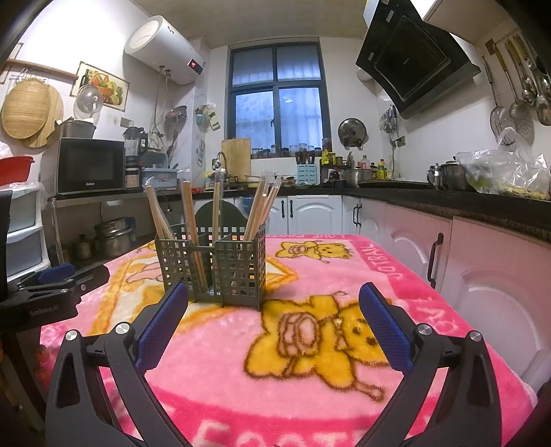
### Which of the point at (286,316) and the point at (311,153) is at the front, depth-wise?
The point at (286,316)

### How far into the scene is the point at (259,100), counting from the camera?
211.5 centimetres

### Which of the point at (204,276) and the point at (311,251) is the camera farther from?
The point at (311,251)

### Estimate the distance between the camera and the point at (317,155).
200.3 centimetres

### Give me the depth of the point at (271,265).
48.2 centimetres

